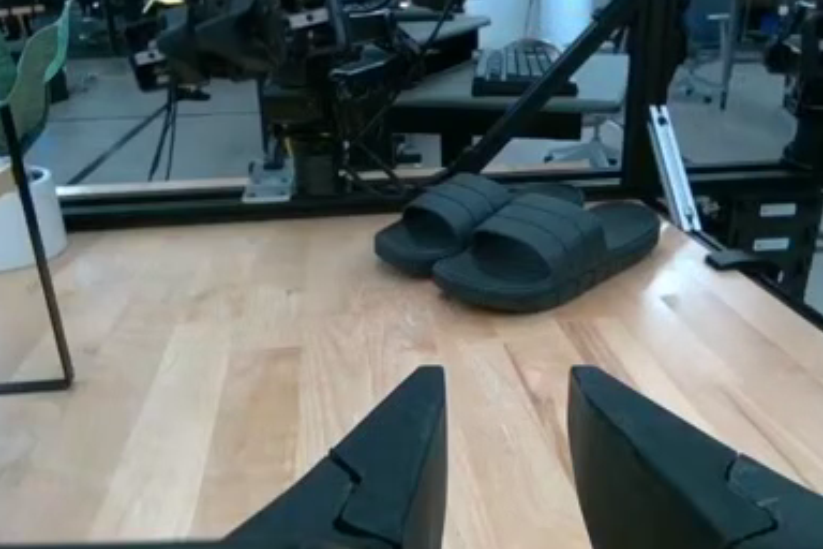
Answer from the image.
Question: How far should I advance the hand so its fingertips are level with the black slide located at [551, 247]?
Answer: roughly 40.6cm

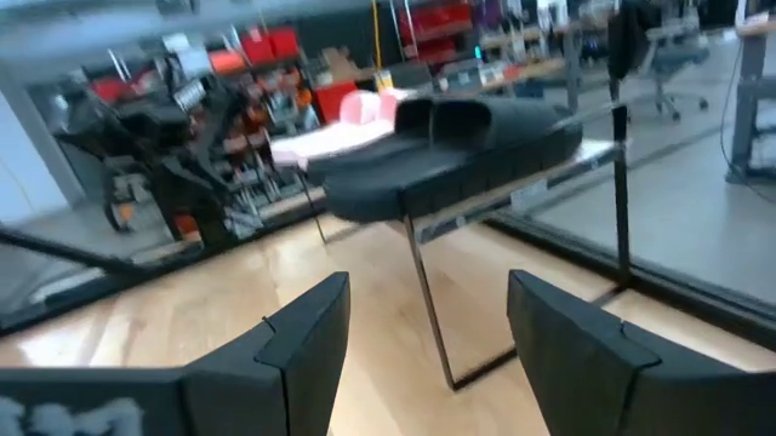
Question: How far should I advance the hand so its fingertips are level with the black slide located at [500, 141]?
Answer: roughly 18.5cm

